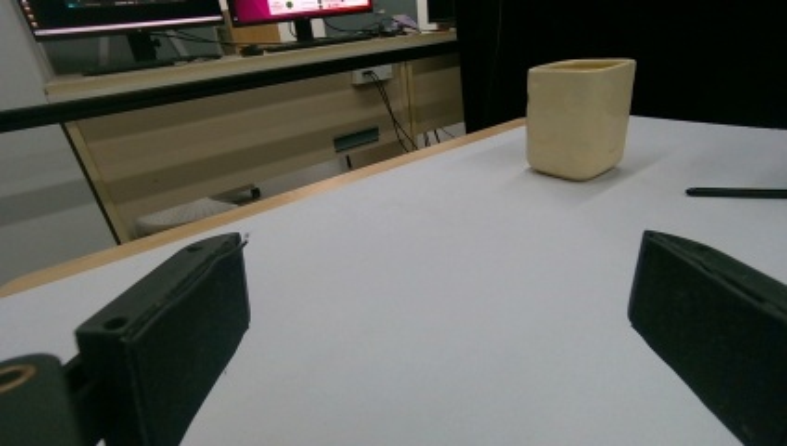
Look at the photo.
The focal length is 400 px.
true width of the cup located at x=580, y=88 (inches) ... 3.8
the cup located at x=580, y=88 depth (inches) ... 14.6
the pen located at x=730, y=192 camera range (inches) ... 13.7
